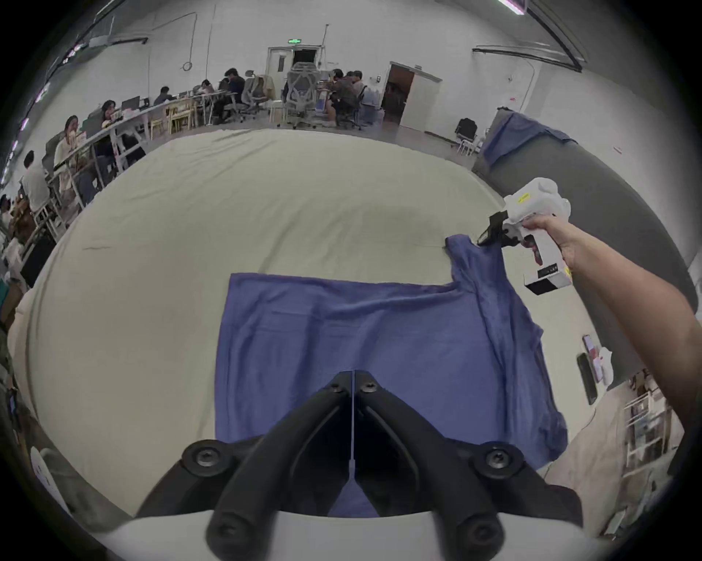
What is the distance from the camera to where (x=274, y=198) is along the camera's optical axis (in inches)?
17.02

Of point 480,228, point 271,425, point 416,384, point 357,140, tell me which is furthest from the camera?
point 357,140

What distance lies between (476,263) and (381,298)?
0.844 feet

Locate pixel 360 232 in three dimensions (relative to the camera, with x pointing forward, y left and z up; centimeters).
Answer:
(40.8, -1.8, 9.7)

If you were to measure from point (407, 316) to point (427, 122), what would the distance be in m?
7.824

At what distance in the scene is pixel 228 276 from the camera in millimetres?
284

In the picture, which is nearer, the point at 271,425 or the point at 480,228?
the point at 271,425

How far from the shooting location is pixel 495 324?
31.5 centimetres

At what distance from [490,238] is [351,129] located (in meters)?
4.224

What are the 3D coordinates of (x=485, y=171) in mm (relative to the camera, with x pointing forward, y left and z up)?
(1012, -836, 691)

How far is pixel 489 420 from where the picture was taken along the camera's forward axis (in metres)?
0.212

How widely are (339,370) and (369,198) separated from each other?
0.430 metres

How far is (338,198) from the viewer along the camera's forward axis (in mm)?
479

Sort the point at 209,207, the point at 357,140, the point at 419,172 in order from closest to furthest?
1. the point at 209,207
2. the point at 419,172
3. the point at 357,140

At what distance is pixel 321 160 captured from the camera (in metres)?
0.632

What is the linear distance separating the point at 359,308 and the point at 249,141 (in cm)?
89.7

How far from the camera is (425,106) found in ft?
16.133

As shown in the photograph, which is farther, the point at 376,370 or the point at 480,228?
the point at 480,228

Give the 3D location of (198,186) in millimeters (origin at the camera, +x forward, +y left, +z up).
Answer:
(425, 412, 255)

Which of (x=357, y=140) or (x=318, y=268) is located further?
(x=357, y=140)

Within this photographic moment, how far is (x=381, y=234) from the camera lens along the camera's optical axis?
0.418 meters

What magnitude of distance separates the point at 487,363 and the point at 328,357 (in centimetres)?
25.2

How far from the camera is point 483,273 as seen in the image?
389mm
